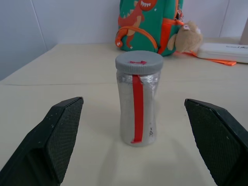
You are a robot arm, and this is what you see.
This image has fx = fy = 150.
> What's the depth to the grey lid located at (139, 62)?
around 0.143 metres
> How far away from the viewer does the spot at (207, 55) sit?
around 0.431 metres
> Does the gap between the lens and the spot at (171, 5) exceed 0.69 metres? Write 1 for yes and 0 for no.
0
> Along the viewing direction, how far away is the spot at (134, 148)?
around 0.171 metres
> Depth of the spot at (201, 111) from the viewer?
around 0.082 metres
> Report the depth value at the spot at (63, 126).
around 0.070 metres
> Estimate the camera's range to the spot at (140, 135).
around 0.169 metres
